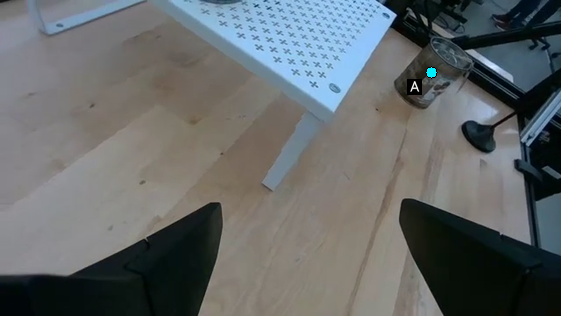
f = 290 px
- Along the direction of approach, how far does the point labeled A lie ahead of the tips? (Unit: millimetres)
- 369 millimetres
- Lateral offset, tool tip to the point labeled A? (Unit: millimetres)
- Right by 223 millimetres
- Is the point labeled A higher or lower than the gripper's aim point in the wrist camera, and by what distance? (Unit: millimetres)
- Up by 35 millimetres
